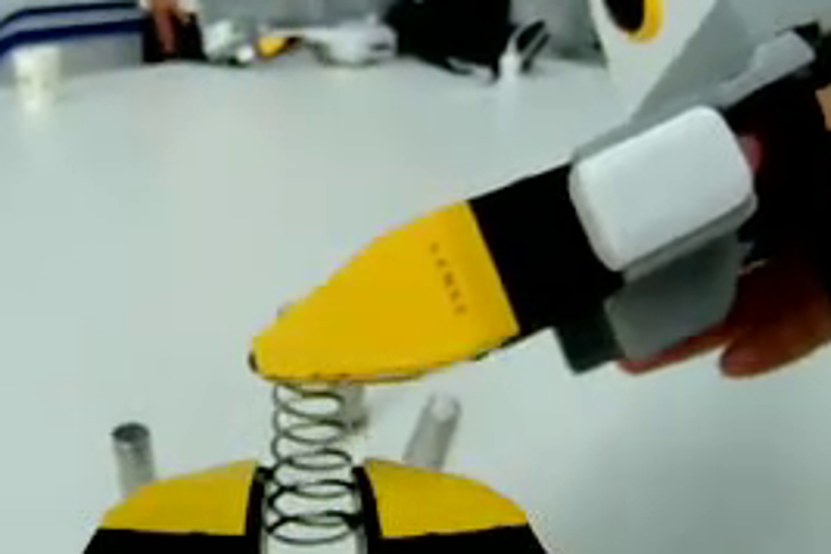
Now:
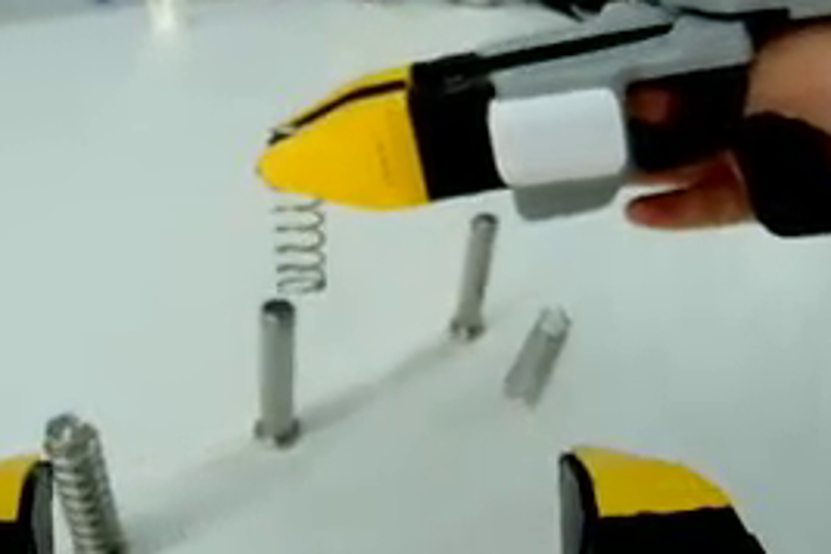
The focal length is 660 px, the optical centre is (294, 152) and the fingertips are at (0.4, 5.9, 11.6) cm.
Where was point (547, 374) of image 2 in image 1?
[441, 459]
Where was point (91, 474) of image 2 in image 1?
out of view
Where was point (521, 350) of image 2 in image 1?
[410, 438]
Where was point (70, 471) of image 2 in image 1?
out of view
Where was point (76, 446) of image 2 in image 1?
out of view
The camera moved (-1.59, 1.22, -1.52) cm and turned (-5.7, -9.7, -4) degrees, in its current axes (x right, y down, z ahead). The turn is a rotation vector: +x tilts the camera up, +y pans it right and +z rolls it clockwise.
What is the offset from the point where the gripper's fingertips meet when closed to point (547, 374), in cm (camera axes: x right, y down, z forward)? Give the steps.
Same point in image 1: (441, 459)
Lens distortion: too large to triangulate
Depth: about 25.6 cm
Right of the camera: about 10.8 cm
Down from the camera: about 9.5 cm
From the fingertips = (right, down, depth) - fingertips = (10.8, 9.5, 25.6) - (0.4, 5.9, 11.6) = (10.4, 3.6, 14.0) cm
Between the fingers? no
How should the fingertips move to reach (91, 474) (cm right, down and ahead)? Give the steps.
Same point in image 1: out of view, so can't triangulate
Depth: about 15.6 cm
Right of the camera: about -5.4 cm
Down from the camera: about 8.6 cm
From the fingertips = (right, down, depth) - fingertips = (-5.4, 8.6, 15.6) - (0.4, 5.9, 11.6) = (-5.8, 2.7, 4.0) cm
Between the fingers? no
